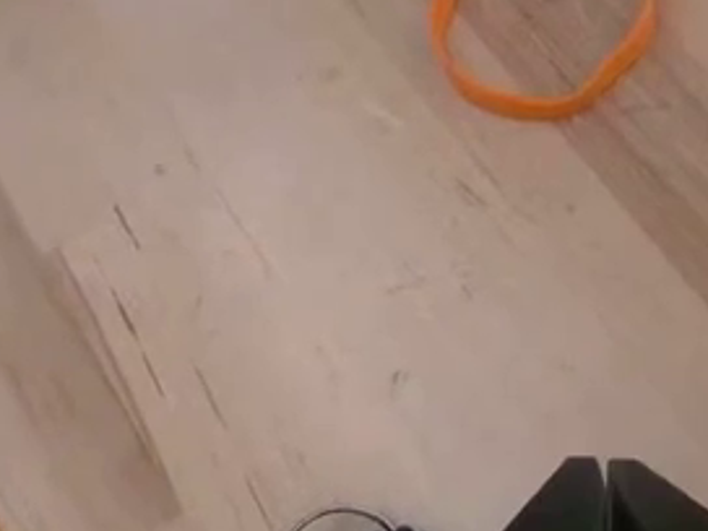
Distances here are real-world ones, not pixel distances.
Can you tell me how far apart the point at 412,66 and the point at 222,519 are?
0.11 metres

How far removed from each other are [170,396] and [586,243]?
0.10 m

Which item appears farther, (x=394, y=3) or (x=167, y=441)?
(x=394, y=3)

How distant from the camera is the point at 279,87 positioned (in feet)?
0.69

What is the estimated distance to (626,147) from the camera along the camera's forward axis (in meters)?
0.17

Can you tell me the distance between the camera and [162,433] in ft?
0.62

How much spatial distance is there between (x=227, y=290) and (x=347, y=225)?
0.098 ft

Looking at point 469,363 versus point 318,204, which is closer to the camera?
point 469,363

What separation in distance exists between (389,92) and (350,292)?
0.159 ft

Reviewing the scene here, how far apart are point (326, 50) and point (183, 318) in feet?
0.23

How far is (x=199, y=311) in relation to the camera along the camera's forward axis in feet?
0.64

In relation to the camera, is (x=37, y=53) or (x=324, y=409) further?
(x=37, y=53)

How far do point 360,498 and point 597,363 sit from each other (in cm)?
5.4

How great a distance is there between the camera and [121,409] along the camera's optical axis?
0.19 meters

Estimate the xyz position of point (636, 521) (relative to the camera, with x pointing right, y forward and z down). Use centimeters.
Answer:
(2.8, 7.8, 2.5)

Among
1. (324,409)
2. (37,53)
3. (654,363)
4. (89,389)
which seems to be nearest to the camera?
(654,363)

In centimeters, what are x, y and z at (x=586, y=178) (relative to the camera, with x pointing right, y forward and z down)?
(4.9, 17.6, -1.9)

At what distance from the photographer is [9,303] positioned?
0.21 m

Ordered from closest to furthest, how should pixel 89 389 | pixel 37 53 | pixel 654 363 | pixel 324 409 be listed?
pixel 654 363
pixel 324 409
pixel 89 389
pixel 37 53

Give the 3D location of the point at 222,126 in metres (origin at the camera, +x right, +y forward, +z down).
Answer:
(-0.029, 0.212, -0.032)

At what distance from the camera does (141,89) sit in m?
0.22

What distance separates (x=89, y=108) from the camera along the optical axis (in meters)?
0.23

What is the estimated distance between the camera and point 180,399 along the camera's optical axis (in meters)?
0.19
